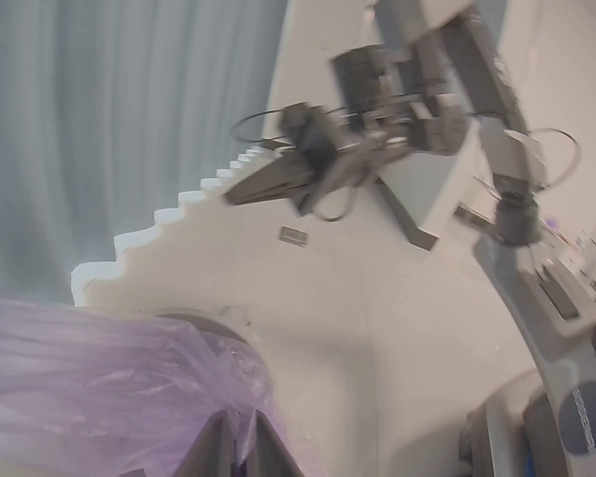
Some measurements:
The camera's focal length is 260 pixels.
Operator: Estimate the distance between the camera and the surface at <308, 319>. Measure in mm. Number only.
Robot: 684
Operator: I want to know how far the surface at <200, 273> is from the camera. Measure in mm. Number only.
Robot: 703
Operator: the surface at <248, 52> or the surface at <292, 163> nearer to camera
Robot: surface at <292, 163>
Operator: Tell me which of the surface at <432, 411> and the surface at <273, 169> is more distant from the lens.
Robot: surface at <432, 411>
